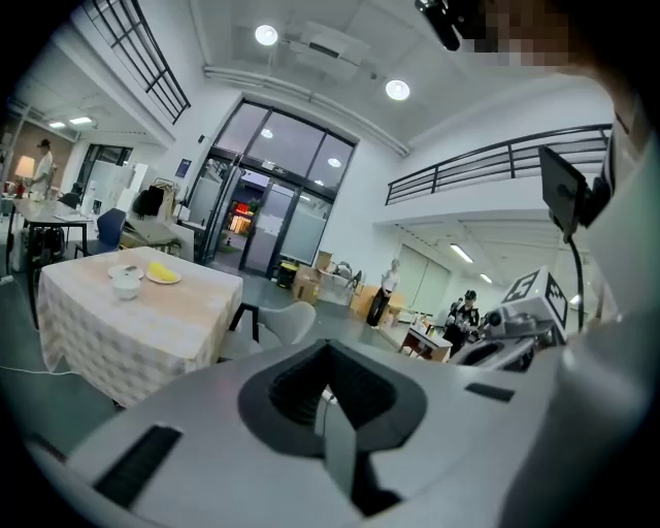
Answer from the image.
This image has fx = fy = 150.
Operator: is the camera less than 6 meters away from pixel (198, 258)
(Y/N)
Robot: Y
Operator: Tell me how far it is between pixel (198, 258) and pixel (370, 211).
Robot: Roughly 4.32 meters in a straight line.
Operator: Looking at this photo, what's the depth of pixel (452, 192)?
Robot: Roughly 2.09 meters from the viewpoint.
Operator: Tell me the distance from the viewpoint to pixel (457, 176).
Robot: That's 2.15 meters.
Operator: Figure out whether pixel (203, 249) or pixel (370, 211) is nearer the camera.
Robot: Pixel (203, 249) is closest.
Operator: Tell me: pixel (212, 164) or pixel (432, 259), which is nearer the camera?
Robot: Pixel (212, 164), it seems.
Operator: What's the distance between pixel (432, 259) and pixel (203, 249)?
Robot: About 6.82 meters.
